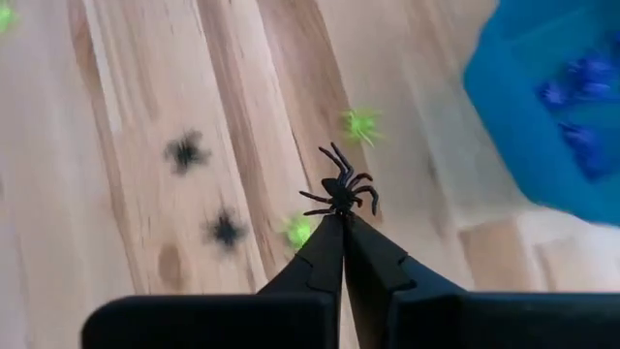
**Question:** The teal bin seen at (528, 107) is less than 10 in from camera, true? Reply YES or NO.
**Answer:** YES

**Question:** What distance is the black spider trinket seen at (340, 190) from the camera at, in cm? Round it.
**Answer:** 12

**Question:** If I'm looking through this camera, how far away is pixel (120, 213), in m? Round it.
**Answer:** 0.23

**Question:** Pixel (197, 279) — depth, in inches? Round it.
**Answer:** 9

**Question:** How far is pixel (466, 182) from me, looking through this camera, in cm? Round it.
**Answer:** 21

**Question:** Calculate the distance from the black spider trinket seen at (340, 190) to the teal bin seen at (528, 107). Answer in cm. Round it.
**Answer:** 11

